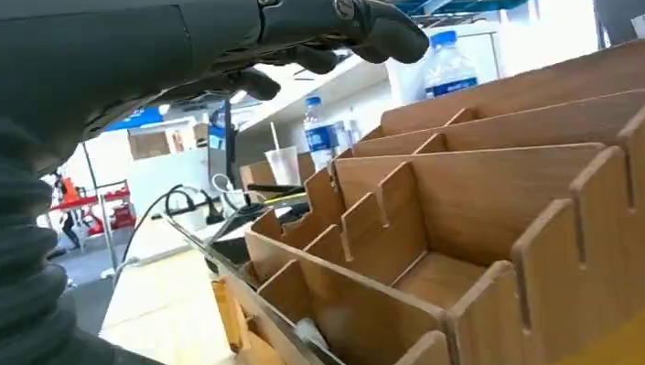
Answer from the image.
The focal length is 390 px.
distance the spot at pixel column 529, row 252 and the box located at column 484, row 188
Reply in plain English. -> Straight-line distance, the spot at pixel column 529, row 252 to the box located at column 484, row 188: 68 mm.
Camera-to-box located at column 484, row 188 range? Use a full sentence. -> In camera coordinates, the box located at column 484, row 188 has a depth of 162 mm.
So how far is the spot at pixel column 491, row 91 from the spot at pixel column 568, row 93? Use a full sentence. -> The estimated distance from the spot at pixel column 568, row 93 to the spot at pixel column 491, row 91 is 43 mm.
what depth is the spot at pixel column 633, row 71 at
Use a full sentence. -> Relative to the camera, the spot at pixel column 633, row 71 sits at a depth of 140 mm.
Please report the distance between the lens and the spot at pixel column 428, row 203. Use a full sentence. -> In this image, the depth of the spot at pixel column 428, row 203 is roughly 195 mm.
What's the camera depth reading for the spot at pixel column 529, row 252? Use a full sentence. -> From the viewpoint of this photo, the spot at pixel column 529, row 252 is 97 mm away.
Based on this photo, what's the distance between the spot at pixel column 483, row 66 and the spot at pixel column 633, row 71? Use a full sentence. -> From the spot at pixel column 483, row 66 to the spot at pixel column 633, row 71 it is 465 mm.
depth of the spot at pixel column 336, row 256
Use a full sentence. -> Along the camera's viewing axis, the spot at pixel column 336, row 256 is 186 mm out.
